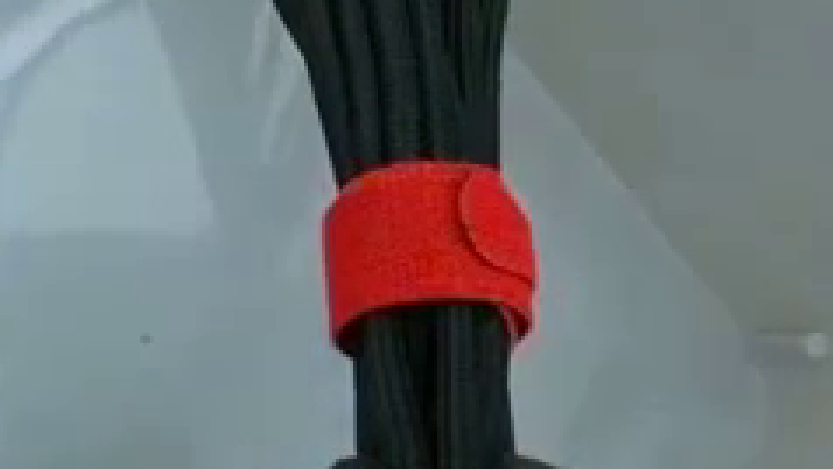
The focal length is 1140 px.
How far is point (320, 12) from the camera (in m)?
0.113
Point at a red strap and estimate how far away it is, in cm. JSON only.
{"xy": [432, 257], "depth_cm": 10.2}
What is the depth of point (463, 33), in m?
0.115
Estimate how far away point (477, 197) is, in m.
0.105
